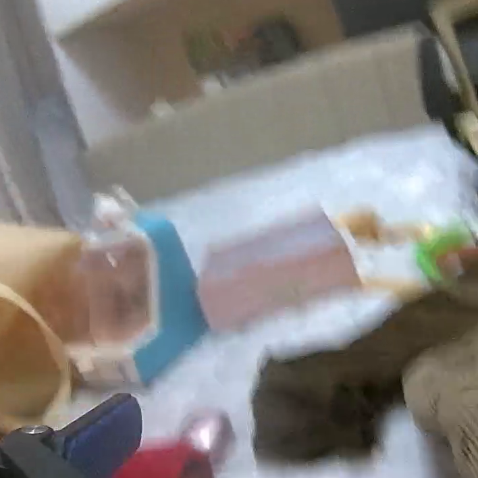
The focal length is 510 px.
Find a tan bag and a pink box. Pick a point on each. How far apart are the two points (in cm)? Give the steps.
Tan bag: pixel (23, 271), depth ≈ 56.6 cm
Pink box: pixel (301, 259), depth ≈ 60.8 cm
Difference across the image ≈ 34.8 cm
Depth difference = 60.8 - 56.6 = 4.2 cm
Straight-line distance = √(difference across the image² + depth difference²) = √(34.8² + 4.2²) = 35.1 cm
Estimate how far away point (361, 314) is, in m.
0.55
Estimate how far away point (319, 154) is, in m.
1.65
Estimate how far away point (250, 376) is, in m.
0.51
